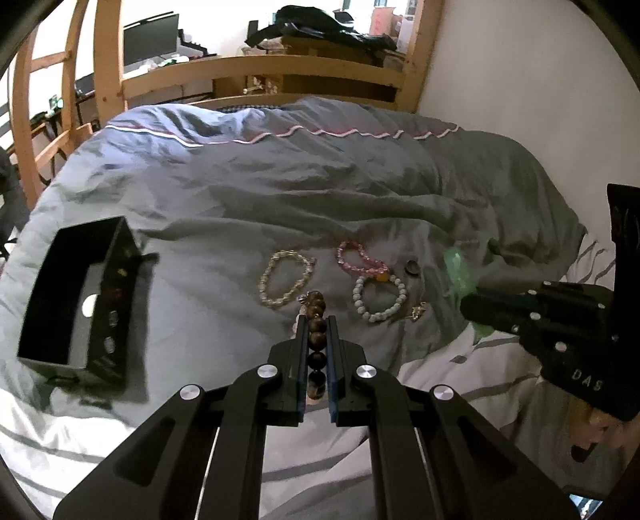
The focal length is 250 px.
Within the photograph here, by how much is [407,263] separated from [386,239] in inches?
1.81

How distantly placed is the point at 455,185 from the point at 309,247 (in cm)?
35.7

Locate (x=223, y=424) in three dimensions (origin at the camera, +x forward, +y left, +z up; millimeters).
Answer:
(53, 26, -43)

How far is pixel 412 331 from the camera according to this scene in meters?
0.25

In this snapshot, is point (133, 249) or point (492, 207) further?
point (492, 207)

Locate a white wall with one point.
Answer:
(520, 80)

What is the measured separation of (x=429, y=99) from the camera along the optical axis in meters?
0.77

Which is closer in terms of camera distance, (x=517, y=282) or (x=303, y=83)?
(x=517, y=282)

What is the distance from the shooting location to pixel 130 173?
281mm

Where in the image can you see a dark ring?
[412,267]

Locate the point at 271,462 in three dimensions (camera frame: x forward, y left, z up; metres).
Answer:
(0.145, 0.036, -0.152)

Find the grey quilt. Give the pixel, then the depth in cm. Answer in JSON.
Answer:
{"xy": [224, 192], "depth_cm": 30.4}

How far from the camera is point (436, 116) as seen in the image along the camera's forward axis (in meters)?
0.78

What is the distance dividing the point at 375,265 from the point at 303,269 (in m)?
0.09

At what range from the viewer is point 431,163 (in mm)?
455

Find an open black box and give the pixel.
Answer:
[76, 296]

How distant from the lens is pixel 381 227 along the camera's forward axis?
1.082 feet

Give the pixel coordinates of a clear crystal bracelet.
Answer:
(285, 277)

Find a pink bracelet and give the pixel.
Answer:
(357, 258)

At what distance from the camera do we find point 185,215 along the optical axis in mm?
273

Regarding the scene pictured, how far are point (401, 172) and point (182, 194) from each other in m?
0.37

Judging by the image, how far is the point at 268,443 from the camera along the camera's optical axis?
6.10 inches

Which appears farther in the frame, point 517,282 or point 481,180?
point 481,180
